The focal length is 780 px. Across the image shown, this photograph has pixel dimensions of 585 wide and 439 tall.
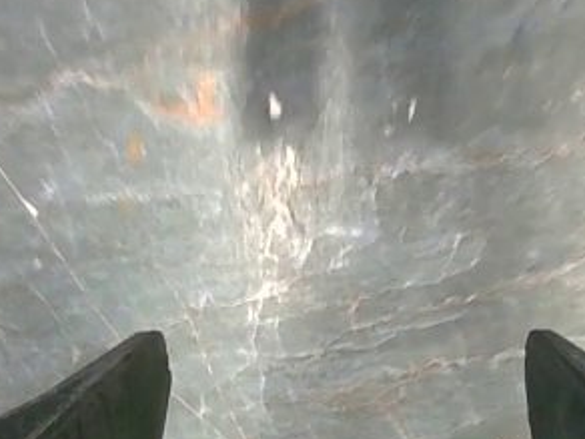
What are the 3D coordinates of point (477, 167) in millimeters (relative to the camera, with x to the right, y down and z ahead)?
(46, -13, 191)

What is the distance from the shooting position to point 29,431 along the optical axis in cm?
9.7

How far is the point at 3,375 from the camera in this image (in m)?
0.241

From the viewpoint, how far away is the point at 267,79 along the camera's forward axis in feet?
0.618

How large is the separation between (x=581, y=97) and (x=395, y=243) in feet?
0.193

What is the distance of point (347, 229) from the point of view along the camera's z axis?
0.203 metres

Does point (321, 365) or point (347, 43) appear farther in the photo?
point (321, 365)

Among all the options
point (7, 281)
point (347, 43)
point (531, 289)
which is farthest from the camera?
point (7, 281)

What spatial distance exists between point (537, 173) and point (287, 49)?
0.068m

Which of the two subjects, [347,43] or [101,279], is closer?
[347,43]

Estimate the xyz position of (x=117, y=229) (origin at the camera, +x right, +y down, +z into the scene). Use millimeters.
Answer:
(-46, 3, 212)

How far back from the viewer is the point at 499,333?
0.211 meters

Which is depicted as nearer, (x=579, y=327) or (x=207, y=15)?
(x=207, y=15)

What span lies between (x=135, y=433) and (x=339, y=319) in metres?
0.098

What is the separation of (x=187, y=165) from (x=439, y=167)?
0.208 feet

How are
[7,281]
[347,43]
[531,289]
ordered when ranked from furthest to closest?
[7,281]
[531,289]
[347,43]

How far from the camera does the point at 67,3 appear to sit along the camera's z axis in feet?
0.613

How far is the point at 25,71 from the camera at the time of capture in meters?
0.196

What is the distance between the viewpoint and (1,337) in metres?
0.234

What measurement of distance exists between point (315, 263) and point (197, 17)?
69mm

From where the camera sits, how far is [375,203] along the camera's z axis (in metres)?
0.199

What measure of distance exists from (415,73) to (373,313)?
2.67 inches

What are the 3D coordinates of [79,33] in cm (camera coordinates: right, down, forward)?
(-5.0, -4.4, 19.0)
